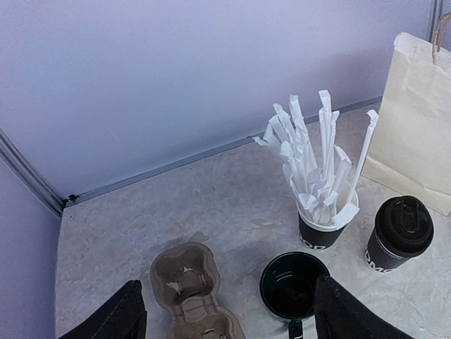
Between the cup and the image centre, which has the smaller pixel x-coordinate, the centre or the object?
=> the centre
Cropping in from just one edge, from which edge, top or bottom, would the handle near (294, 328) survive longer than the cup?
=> top
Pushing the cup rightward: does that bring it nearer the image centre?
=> no
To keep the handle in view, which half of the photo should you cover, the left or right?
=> left
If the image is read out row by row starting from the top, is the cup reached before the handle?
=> yes
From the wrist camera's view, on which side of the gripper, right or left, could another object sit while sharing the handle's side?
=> right
